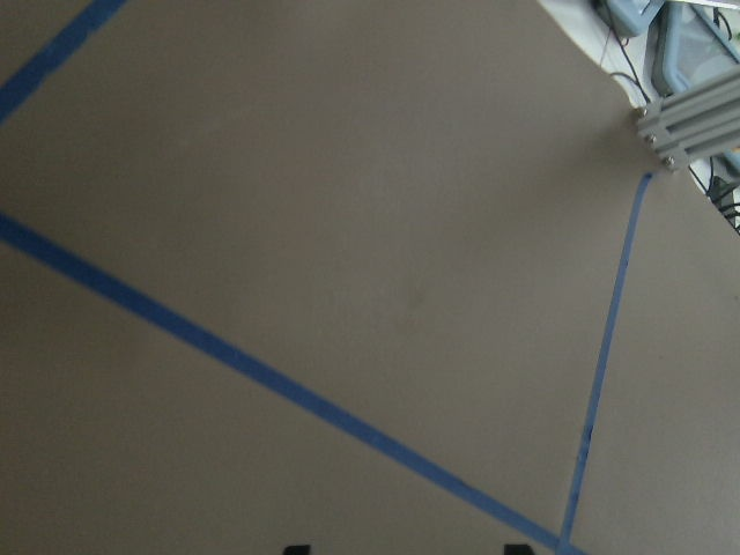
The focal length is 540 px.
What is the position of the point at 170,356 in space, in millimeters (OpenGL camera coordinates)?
(-90, -34, -242)

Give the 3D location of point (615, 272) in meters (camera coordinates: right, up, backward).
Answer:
(0.203, 0.007, -0.445)

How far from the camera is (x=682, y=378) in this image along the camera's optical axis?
47.3 cm

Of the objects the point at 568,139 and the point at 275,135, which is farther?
the point at 568,139

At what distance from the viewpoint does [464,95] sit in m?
0.385

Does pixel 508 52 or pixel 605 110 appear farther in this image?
pixel 605 110

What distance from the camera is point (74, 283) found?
22.6cm

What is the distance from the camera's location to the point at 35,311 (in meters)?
0.216

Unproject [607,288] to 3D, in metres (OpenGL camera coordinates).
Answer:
(0.192, -0.006, -0.435)

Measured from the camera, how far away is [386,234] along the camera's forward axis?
32.2 cm

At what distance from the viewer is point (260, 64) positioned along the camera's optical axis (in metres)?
0.297

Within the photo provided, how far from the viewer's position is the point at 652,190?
50.6cm

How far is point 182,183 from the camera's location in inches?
10.22

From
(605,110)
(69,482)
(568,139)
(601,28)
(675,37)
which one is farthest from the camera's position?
(675,37)

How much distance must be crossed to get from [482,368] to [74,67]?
0.895ft

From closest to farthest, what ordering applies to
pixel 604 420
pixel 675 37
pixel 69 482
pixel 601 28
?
pixel 69 482, pixel 604 420, pixel 601 28, pixel 675 37

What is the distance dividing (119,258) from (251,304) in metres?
0.063

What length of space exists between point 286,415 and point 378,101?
0.200 m

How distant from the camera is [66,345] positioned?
22.0cm

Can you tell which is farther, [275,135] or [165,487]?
[275,135]

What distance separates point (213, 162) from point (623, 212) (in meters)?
0.361

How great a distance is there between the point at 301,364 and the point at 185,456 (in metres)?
0.069

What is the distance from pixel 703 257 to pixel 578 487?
1.003 ft
